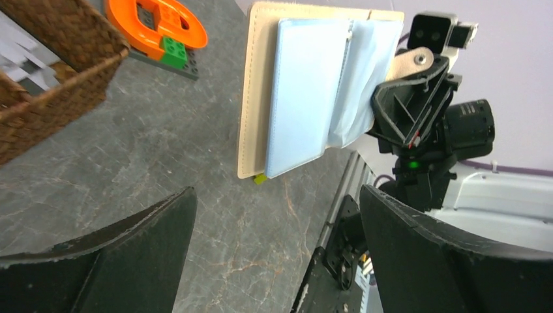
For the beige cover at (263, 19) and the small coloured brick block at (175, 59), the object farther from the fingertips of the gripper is the small coloured brick block.
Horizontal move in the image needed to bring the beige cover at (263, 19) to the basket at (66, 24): left.
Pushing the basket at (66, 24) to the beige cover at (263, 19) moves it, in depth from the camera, closer
